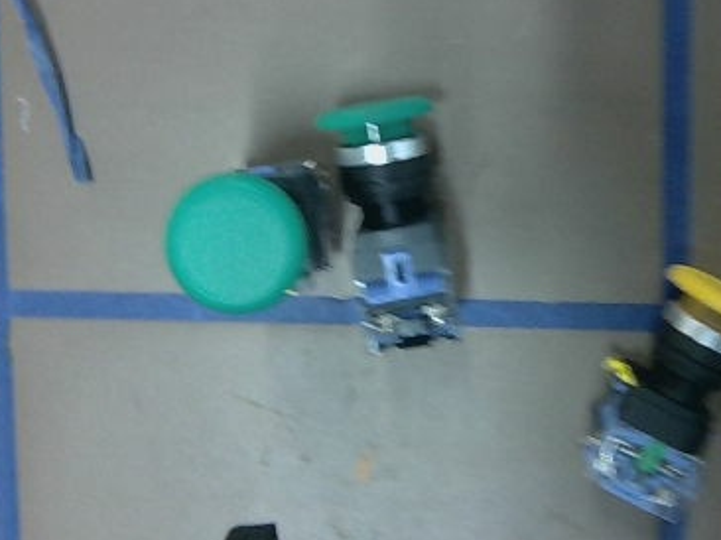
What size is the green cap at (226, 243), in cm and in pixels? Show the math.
Physical size ≈ 3.8 cm
Endpoints: (166, 243), (306, 243)
Size in the image = 306 - 166 = 140 px
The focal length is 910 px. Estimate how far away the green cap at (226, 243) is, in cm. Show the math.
Distance = focal length · physical size / size in the image = 910 · 3.8 / 140 = 24.7 cm
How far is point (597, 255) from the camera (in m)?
0.324
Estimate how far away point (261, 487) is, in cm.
33.1
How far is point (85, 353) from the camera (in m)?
0.326
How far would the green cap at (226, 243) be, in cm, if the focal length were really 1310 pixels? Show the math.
Distance = focal length · physical size / size in the image = 1310 · 3.8 / 140 = 35.6 cm
